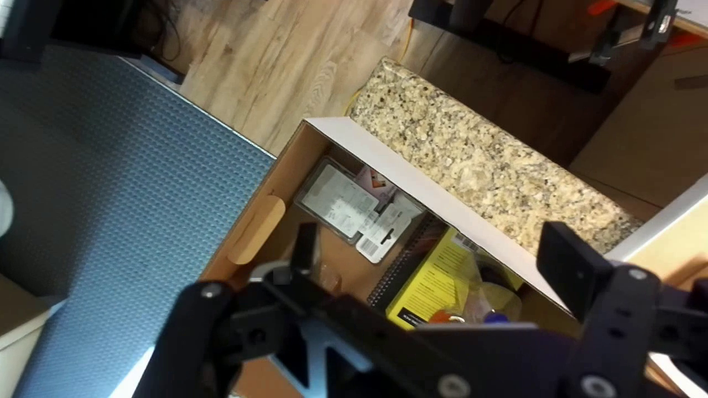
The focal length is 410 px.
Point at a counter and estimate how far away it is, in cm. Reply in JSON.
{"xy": [487, 161], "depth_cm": 63.3}
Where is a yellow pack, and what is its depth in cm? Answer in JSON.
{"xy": [428, 276], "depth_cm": 63.8}
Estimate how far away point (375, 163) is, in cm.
43.1
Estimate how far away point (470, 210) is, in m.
0.635
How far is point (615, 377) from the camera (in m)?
0.071
